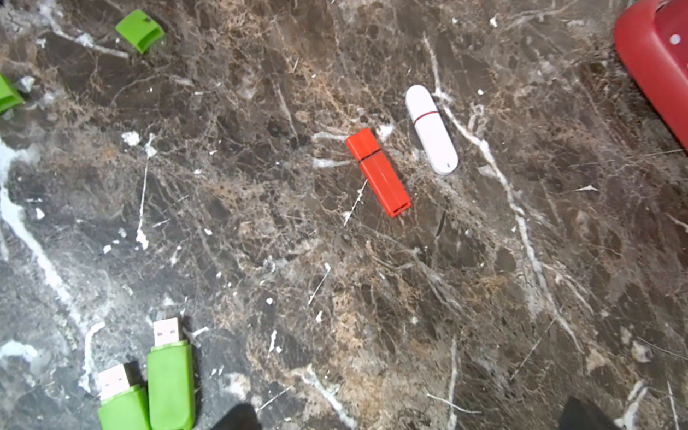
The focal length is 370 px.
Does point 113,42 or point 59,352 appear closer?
point 59,352

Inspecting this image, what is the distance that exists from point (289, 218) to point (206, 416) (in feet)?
0.352

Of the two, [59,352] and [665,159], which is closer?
[59,352]

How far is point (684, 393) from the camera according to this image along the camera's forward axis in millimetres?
212

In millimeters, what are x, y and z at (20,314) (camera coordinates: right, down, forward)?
(-161, 47, 224)

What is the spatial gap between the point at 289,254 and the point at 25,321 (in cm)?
13.2

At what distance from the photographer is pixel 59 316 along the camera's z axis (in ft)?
0.733

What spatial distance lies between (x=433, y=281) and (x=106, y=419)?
0.180 meters

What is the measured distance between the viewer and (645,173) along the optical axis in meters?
0.240

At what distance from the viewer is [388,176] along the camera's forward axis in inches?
9.05

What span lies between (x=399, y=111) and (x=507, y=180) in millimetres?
87

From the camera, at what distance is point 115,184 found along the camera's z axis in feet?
0.776

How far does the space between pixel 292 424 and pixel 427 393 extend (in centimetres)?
7.7

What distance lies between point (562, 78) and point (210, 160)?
0.831 feet

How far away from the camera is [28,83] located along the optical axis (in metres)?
0.247

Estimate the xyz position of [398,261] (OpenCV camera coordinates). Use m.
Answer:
(0.036, 0.027, 0.228)

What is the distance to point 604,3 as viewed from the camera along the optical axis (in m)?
0.267

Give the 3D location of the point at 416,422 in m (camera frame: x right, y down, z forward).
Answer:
(0.044, 0.113, 0.211)

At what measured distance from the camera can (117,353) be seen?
0.721ft

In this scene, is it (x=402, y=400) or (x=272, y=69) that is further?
(x=272, y=69)

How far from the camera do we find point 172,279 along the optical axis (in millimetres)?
227
